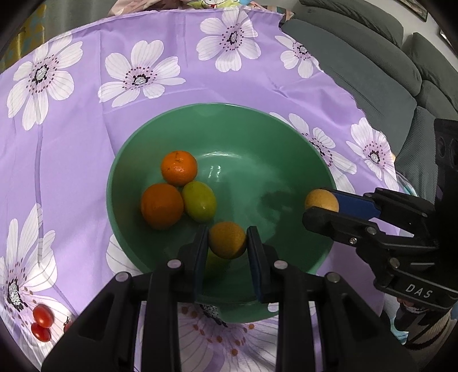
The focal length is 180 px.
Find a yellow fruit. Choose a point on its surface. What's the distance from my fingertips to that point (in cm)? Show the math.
Where the fingertips would meet: pixel (229, 233), depth ~ 13.1 cm
Yellow fruit: pixel (226, 237), depth ~ 10.6 cm
Forward = object depth - fingertip depth = 10.6 - 13.1 = -2.5 cm
Right of the fingertips ~ -0.2 cm
Down from the fingertips ~ -0.4 cm
Straight-line distance = sqrt(forward**2 + right**2 + down**2) = sqrt((-2.5)**2 + (-0.2)**2 + (-0.4)**2) = 2.5 cm
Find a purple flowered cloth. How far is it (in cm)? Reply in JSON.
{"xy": [156, 69], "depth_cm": 38.0}
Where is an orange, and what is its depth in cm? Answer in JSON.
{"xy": [163, 205], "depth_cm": 15.2}
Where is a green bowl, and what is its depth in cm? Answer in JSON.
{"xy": [261, 169], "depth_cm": 23.4}
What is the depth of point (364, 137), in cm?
42.5
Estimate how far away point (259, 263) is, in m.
0.080
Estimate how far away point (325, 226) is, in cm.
9.9
